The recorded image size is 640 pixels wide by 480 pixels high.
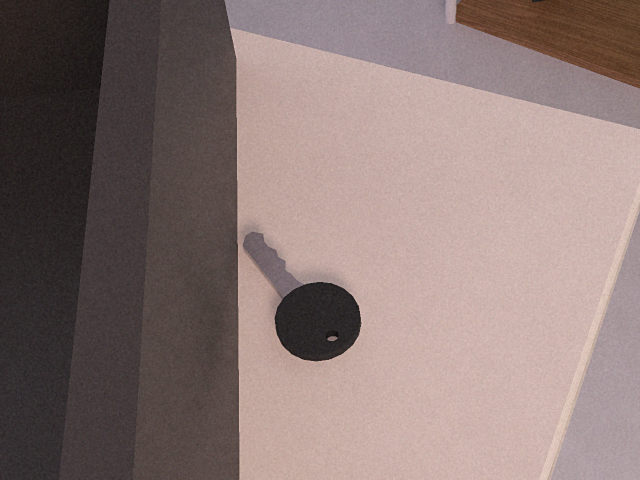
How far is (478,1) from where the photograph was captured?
164.2 cm

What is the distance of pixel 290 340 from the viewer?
313mm

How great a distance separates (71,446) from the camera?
0.553ft

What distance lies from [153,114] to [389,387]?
129mm

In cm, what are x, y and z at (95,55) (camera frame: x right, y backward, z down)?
(-8.3, -37.5, -6.8)

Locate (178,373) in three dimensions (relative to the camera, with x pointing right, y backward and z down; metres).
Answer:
(-0.030, -0.212, 0.028)

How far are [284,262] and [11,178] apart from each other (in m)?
0.108

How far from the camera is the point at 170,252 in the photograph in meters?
0.216

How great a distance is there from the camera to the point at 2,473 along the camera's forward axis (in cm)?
29.5

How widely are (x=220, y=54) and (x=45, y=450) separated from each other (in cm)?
14.1

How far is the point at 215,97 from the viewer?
0.319 m

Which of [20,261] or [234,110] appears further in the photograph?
[234,110]

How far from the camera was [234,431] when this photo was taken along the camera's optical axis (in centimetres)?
29.0

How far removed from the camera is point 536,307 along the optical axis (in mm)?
317

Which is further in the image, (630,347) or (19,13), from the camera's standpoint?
(630,347)

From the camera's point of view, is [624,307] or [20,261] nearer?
[20,261]

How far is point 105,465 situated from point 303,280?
0.554 feet

